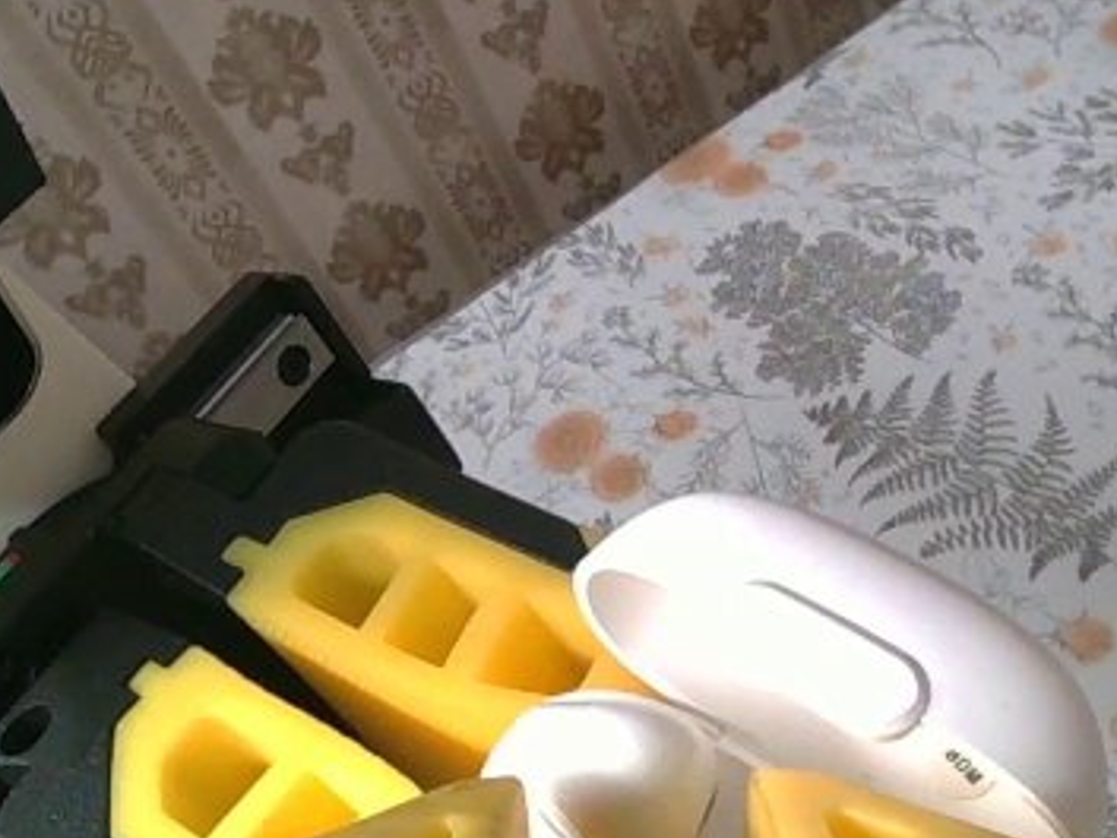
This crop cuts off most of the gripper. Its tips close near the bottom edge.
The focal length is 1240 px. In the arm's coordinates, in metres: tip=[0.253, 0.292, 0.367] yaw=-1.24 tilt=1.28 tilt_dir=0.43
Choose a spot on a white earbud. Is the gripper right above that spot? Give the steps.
White earbud: at (634, 820)
Going straight down, the gripper lands at: (641, 833)
Offset right in the picture ≈ 0.000 m
Offset up in the picture ≈ 0.000 m
Picture right, in the arm's axes = (cos(yaw), sin(yaw)) = (cos(-1.24), sin(-1.24)) = (0.325, -0.946)
Picture up, in the arm's axes = (-sin(yaw), cos(yaw)) = (0.946, 0.325)
Move = offset right × picture right + offset up × picture up = 0.000 × (0.325, -0.946) + 0.000 × (0.946, 0.325) = (0.000, 0.000) m
Target = tip + move = (0.253, 0.292) + (0.000, 0.000) = (0.253, 0.292) m
Distance to move = √(0.000² + 0.000²) = 0.000 m
Lined up (within 0.02 m)? 0.000 < 0.02, so yes
